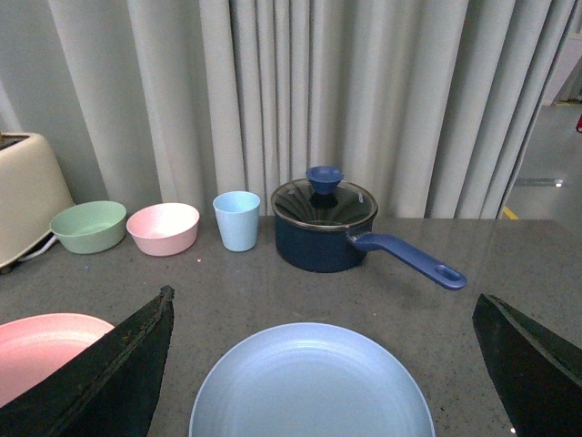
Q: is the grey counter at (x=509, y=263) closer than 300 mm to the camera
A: No.
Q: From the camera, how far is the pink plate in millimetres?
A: 406 mm.
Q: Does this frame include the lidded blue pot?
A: Yes.
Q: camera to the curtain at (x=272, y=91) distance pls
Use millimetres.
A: 578 mm.
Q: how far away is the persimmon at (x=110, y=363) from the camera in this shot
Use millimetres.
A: Not in view.
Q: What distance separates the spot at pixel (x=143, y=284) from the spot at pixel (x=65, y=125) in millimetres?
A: 346 mm.
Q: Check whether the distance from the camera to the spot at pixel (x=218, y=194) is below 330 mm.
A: No.
